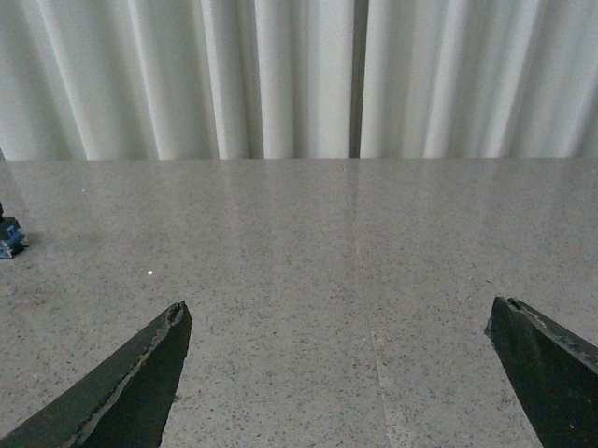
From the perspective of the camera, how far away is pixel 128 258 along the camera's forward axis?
41.1cm

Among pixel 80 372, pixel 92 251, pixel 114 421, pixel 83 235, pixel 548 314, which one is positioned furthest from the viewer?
pixel 83 235

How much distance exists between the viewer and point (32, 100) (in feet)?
2.213

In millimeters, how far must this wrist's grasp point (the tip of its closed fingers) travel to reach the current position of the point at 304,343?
214

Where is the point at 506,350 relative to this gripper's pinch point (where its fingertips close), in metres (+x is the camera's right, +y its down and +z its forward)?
(0.045, 0.008, -0.007)

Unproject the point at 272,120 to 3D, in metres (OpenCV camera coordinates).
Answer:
(-0.048, -0.192, 0.662)

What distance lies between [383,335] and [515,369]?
226 mm

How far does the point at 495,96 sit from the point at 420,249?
1.307 ft

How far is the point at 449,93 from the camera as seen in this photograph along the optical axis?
2.068 feet

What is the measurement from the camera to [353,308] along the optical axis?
0.337 m

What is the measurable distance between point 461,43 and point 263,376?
58.9 centimetres

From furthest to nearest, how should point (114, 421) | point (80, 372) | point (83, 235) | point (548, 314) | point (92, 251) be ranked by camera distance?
point (83, 235), point (92, 251), point (548, 314), point (80, 372), point (114, 421)

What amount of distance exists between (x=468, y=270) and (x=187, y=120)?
21.57 inches

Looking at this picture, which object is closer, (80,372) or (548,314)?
(80,372)

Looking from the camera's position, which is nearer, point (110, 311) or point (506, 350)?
point (506, 350)

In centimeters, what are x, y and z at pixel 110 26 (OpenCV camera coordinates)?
(-31.8, -34.1, 62.2)

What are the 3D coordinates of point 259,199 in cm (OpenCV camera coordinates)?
(-5.8, -4.2, 53.8)

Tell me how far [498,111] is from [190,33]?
0.551 metres

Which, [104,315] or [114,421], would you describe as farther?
[104,315]

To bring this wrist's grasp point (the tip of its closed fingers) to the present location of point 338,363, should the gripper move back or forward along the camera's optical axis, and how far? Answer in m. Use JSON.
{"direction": "forward", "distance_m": 0.185}

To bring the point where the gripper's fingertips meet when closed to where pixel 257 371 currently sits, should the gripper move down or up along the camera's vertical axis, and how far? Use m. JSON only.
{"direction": "down", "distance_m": 0.085}

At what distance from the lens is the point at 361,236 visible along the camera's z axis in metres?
0.445

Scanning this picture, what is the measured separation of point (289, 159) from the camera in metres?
0.679

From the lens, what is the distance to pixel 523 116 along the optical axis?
67.2cm

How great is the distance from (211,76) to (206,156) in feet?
0.554

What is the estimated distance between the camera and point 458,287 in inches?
14.19

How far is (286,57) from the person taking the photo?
0.615 m
